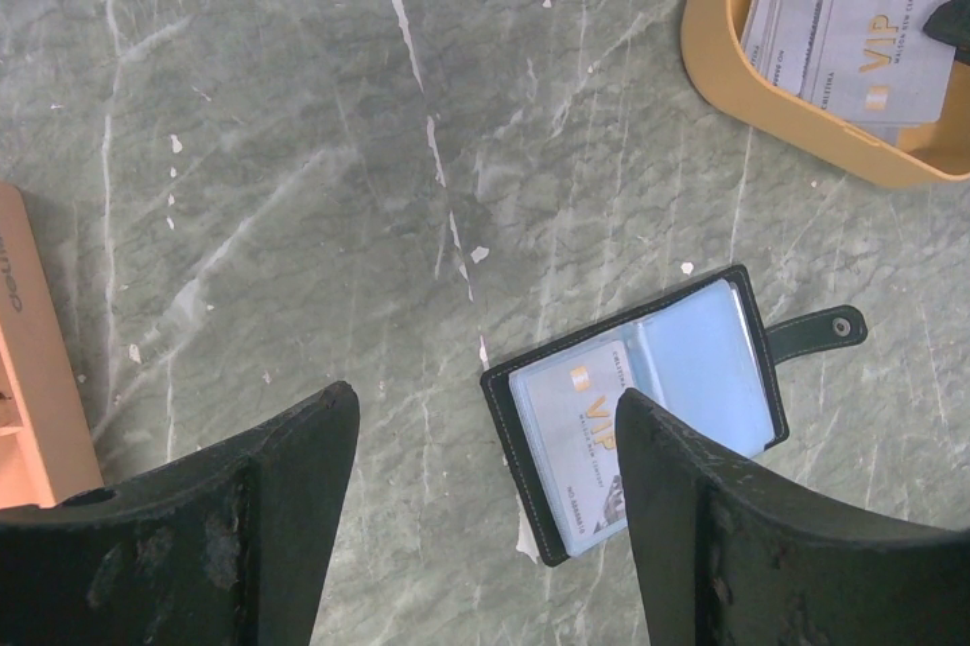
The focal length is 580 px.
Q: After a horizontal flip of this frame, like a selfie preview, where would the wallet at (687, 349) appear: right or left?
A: left
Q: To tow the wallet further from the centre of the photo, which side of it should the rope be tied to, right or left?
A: right
